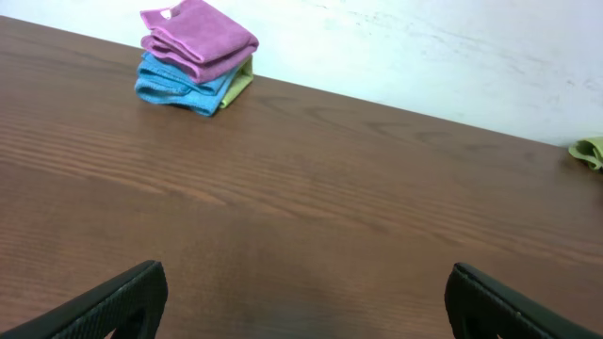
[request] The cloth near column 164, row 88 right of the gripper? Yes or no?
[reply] no
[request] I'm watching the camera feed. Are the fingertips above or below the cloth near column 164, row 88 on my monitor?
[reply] In the image, the fingertips are below the cloth near column 164, row 88.
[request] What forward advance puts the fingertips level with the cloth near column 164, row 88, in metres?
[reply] The cloth near column 164, row 88: 0.354 m.
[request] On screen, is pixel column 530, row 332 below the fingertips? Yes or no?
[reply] Yes.
